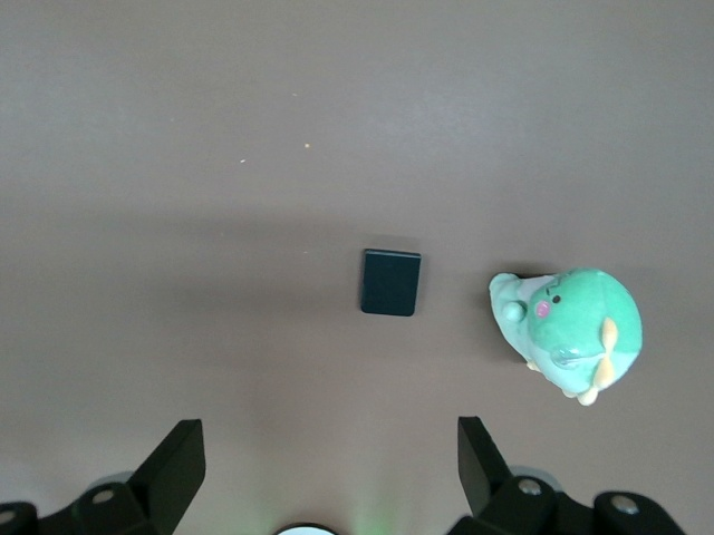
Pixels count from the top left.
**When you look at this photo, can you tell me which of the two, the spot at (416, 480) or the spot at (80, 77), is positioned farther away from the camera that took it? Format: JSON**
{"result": "spot at (416, 480)"}

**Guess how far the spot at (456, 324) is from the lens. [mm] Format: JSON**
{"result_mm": 578}

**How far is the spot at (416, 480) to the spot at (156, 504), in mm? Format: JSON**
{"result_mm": 594}

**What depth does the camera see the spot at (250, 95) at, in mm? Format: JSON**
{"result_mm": 519}

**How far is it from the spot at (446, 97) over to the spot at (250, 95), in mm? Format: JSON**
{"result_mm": 236}

